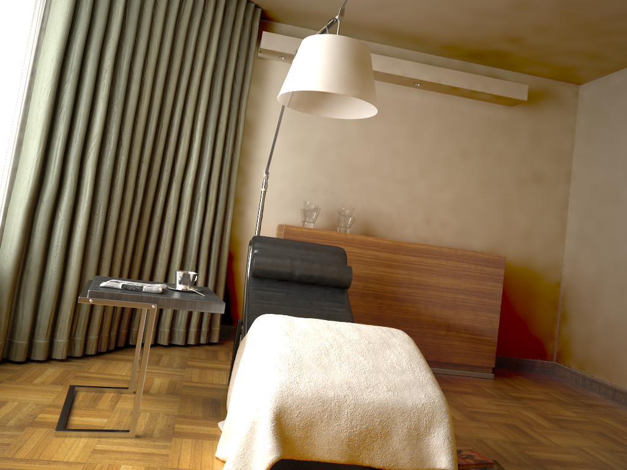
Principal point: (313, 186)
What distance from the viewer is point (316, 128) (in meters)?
4.28

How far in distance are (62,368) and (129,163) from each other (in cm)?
116

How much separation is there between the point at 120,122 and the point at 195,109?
616 millimetres

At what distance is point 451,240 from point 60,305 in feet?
9.57

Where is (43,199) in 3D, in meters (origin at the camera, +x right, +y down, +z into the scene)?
(-1.38, 0.07, 2.77)

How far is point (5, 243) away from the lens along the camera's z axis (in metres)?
2.68

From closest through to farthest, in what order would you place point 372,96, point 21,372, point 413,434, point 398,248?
point 413,434, point 372,96, point 21,372, point 398,248

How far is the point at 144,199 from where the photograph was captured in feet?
11.0

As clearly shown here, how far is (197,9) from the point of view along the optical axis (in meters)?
3.54

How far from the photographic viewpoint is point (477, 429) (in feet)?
8.81

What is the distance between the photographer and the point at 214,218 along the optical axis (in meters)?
3.78

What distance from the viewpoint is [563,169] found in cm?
465

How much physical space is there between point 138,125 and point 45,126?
0.58 metres

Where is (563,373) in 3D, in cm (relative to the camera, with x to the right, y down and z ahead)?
(202, 151, 437)

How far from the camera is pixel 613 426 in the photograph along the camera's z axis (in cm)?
311

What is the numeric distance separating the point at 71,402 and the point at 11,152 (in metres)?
1.20

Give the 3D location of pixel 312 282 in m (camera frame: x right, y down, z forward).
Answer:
(-0.01, 0.53, 2.99)

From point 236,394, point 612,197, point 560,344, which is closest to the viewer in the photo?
point 236,394

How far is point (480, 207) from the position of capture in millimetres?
4482

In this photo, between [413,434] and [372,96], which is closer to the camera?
[413,434]

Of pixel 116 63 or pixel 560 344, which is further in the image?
pixel 560 344

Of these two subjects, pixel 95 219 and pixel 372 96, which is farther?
pixel 95 219

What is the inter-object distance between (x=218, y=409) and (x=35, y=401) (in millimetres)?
761
